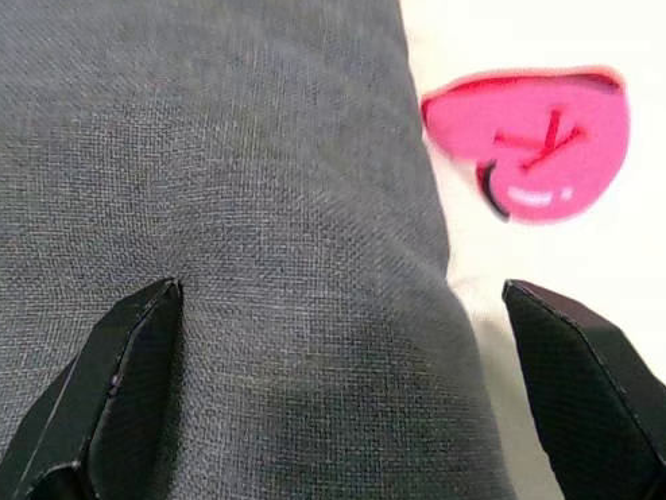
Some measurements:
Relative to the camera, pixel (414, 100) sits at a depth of 16.6 cm.
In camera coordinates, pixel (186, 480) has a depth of 9.0 cm.
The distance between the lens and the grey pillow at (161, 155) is 11.3 cm.
